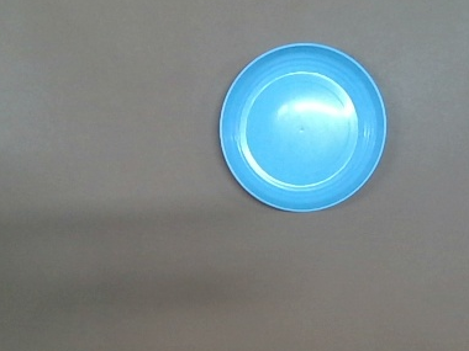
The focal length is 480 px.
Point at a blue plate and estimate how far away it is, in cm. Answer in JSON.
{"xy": [302, 120], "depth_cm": 58.3}
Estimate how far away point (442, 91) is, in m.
0.573
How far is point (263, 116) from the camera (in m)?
0.583
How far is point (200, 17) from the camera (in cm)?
57.0
